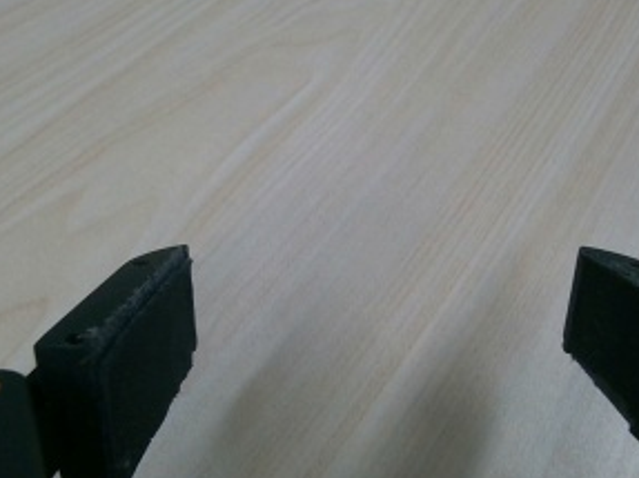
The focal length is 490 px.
I want to know how far pixel (59, 138) is from the camera. (in metres) Answer: 0.165
What depth does the camera see pixel (87, 123) at? (in metres) Answer: 0.169
Find the distance between pixel (346, 432) and the camera. (in metres) Answer: 0.117
Distance of pixel (70, 194) from camera < 0.3 m? Answer yes or no. Answer: Yes.
What depth would a depth sensor at the camera report for pixel (404, 254)? (in metres) Answer: 0.141
Give me the range from the camera to pixel (221, 78). (in metres) Answer: 0.179
